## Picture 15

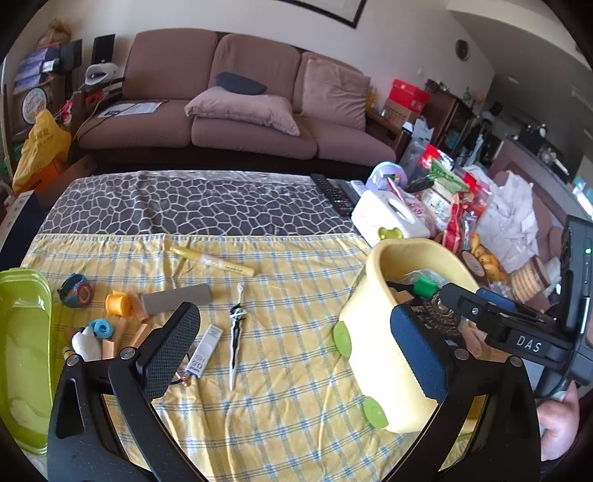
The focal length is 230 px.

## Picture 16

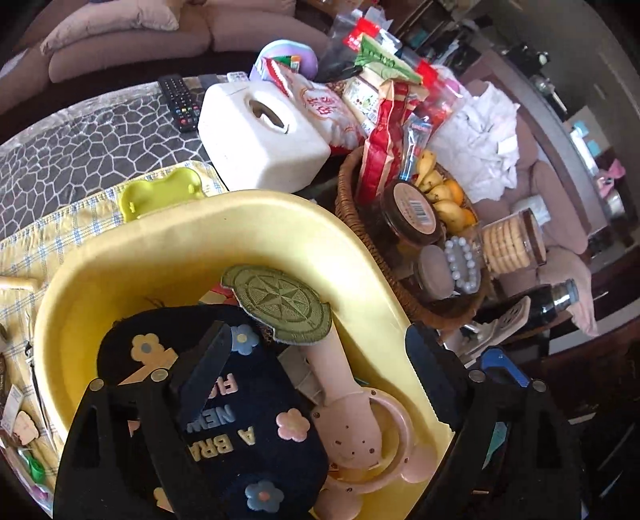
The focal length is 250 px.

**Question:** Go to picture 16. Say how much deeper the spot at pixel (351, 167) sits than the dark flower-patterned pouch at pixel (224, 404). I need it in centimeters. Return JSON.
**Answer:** {"estimate_cm": 22.9}

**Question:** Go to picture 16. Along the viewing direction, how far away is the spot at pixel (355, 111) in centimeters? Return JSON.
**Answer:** {"estimate_cm": 46.6}

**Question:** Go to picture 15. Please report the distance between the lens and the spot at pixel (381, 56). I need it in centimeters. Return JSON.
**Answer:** {"estimate_cm": 151.9}

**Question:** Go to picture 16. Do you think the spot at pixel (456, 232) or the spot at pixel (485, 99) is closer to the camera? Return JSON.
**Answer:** {"estimate": "spot at pixel (456, 232)"}

